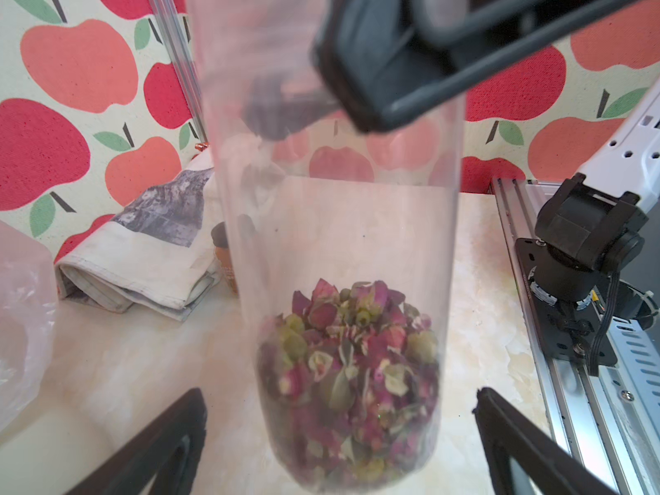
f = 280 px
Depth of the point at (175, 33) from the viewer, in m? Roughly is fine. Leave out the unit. 0.63
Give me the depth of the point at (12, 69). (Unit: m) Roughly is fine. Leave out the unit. 0.43
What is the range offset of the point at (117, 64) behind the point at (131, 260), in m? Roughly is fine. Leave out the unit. 0.14
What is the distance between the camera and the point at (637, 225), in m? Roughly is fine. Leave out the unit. 0.26
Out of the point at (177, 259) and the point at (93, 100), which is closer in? point at (177, 259)
